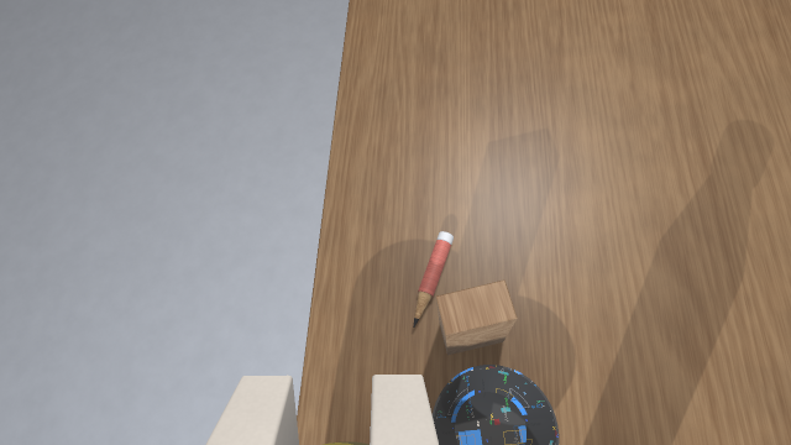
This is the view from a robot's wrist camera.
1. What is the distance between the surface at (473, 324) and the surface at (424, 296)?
~11 cm
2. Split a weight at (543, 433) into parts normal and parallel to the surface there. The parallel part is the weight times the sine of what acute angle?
~65 deg
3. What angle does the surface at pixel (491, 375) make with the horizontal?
~68 deg
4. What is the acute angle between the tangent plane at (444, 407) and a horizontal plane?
~67 deg
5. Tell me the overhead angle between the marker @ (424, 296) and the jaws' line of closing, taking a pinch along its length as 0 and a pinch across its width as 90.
~69 deg
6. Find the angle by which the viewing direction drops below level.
~66 deg
